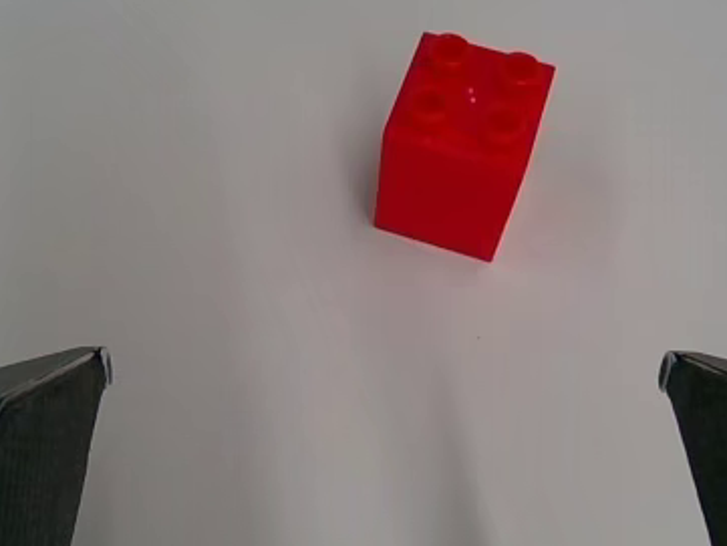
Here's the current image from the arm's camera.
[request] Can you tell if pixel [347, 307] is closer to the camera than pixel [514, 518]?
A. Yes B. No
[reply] B
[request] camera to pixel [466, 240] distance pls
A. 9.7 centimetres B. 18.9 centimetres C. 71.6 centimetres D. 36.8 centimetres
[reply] B
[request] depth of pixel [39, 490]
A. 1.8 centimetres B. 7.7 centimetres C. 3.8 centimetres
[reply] B
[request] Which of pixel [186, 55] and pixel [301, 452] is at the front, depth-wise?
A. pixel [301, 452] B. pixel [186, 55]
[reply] A
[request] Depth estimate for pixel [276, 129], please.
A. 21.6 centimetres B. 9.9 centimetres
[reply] A
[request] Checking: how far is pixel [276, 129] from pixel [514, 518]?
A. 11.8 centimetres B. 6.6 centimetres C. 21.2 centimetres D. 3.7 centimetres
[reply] A
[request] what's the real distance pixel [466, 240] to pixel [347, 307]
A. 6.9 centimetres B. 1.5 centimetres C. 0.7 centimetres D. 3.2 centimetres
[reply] D
